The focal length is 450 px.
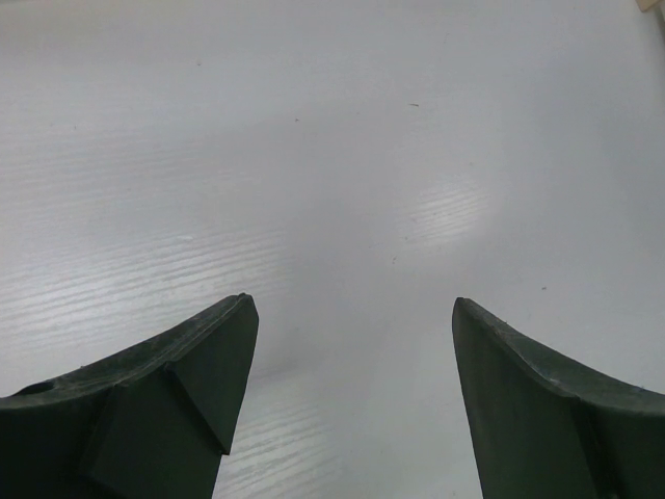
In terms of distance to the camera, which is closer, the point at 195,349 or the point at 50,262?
the point at 195,349

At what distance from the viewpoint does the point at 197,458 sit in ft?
0.341

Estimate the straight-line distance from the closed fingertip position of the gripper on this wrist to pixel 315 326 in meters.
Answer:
0.134

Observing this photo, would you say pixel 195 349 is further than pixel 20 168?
No

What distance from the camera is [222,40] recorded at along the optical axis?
0.298 meters

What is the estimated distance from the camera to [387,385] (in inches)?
11.20

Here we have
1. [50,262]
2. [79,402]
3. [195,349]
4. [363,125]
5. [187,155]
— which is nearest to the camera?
[79,402]

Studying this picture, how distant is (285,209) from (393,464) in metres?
0.173

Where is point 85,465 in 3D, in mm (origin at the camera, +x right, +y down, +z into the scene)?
(-34, 30, 65)

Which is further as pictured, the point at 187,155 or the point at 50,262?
the point at 187,155

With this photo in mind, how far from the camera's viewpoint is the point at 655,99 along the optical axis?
0.411 metres

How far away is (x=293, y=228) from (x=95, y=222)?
11.0cm

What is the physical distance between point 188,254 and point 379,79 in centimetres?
18.2

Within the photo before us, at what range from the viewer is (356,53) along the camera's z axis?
32.4 centimetres

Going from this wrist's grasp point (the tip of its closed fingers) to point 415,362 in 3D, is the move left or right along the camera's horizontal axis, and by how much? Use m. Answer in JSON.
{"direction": "right", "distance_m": 0.048}

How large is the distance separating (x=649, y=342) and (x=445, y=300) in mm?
196

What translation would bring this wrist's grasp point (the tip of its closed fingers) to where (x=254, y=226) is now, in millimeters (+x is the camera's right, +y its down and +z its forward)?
(-54, -32, 131)

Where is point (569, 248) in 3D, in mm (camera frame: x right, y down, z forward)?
(190, 0, 346)

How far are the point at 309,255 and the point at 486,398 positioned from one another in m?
0.193

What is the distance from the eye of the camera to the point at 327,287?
28.6cm

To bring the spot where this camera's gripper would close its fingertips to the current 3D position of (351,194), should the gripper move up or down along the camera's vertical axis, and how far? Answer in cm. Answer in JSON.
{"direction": "up", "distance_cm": 5.5}

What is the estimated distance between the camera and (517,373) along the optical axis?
0.080 m

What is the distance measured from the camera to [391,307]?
11.62 inches

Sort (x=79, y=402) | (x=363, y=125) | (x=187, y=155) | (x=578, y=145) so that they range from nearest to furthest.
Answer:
(x=79, y=402) < (x=187, y=155) < (x=363, y=125) < (x=578, y=145)

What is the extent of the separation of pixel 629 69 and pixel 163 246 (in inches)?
17.27

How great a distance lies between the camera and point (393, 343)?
291mm

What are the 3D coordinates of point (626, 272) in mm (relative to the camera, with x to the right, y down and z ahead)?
(246, 20, 359)
